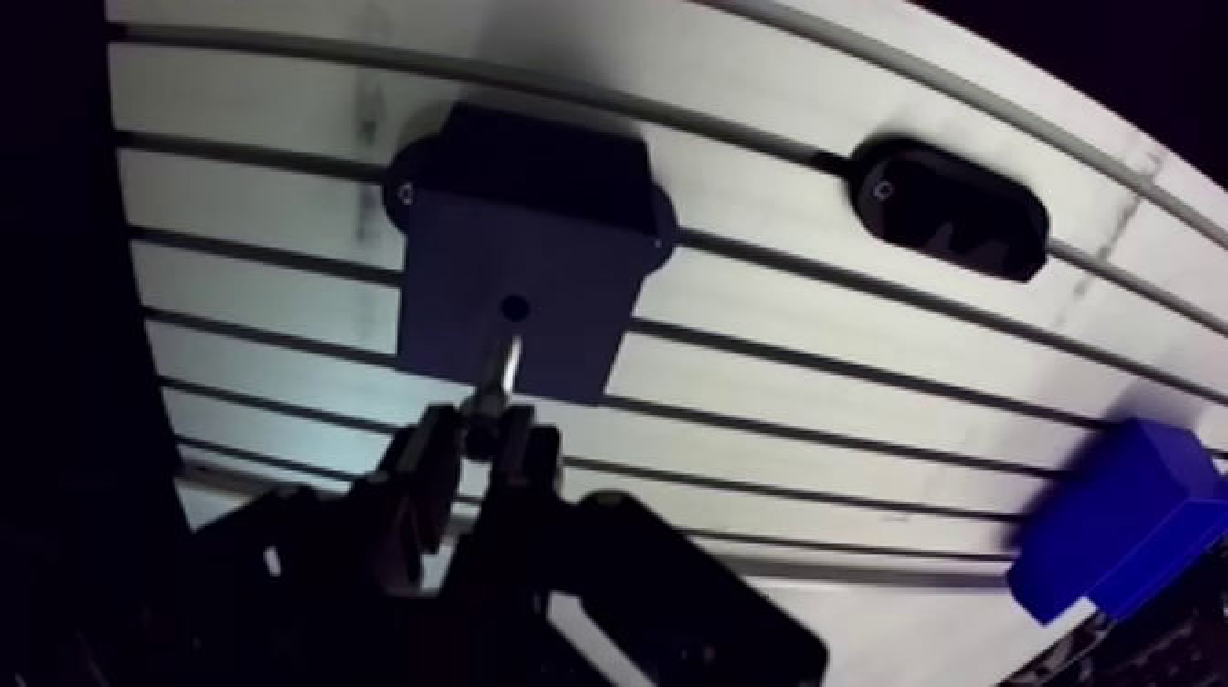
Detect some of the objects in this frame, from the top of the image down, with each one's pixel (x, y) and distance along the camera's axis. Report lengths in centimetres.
black plastic mount: [545, 234], 20.4 cm
blue box: [1144, 501], 34.4 cm

